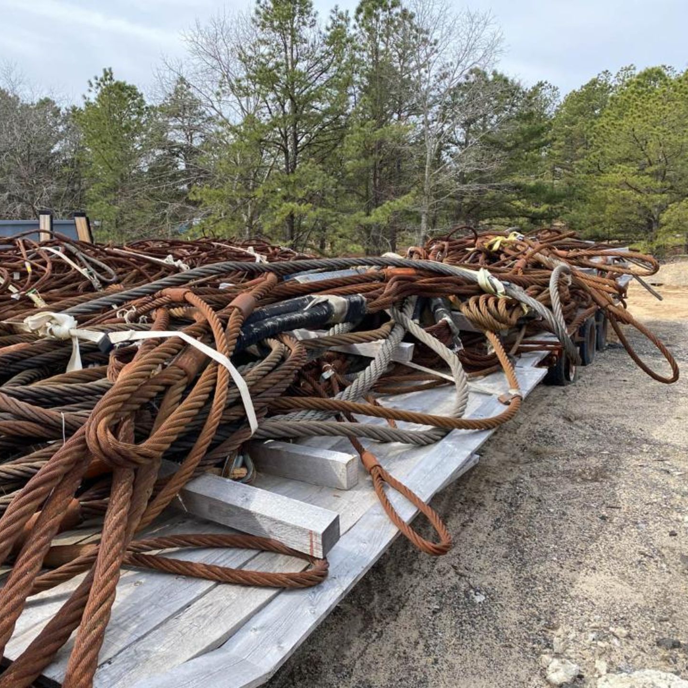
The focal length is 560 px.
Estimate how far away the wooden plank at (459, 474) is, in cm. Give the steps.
Edge pixels: (438, 491), (479, 454)
Actual size ≈ 19.2 cm
Size in pixels = √((479 - 438)² + (491 - 454)²) = 55 px
Distance = focal length · actual size / size in pixels = 560 · 19.2 / 55 = 195.5 cm
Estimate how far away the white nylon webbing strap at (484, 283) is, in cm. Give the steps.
Edge pixels: (471, 270), (503, 296)
Actual size ≈ 20.8 cm
Size in pixels = √((503 - 471)² + (296 - 270)²) = 41 px
Distance = focal length · actual size / size in pixels = 560 · 20.8 / 41 = 284.1 cm
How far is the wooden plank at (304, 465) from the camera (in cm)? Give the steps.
Edge pixels: (246, 452), (360, 475)
Actual size ≈ 35.1 cm
Size in pixels = √((360 - 246)² + (475 - 452)²) = 116 px
Distance = focal length · actual size / size in pixels = 560 · 35.1 / 116 = 169.4 cm
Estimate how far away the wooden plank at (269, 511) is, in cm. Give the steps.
Edge pixels: (182, 488), (338, 540)
Actual size ≈ 39.6 cm
Size in pixels = √((338 - 182)² + (540 - 488)²) = 164 px
Distance = focal length · actual size / size in pixels = 560 · 39.6 / 164 = 135.2 cm
